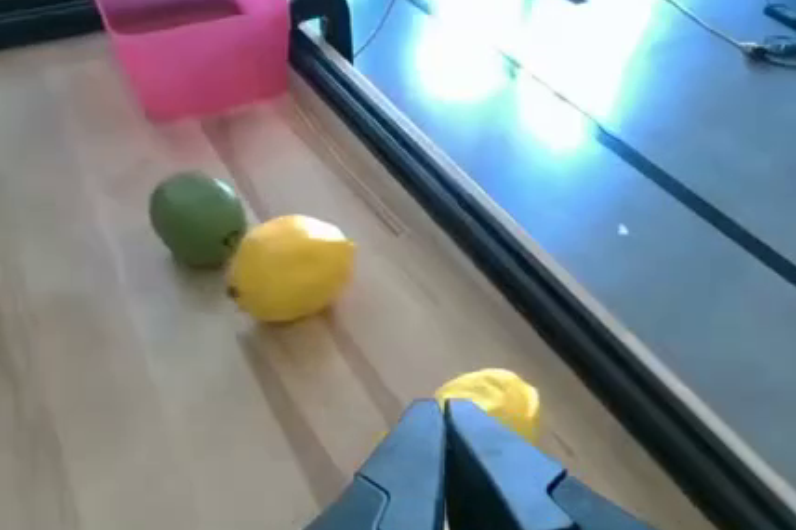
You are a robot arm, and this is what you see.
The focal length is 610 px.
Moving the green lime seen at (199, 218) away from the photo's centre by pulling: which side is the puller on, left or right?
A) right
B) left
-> B
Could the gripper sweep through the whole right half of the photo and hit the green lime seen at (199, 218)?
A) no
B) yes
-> A
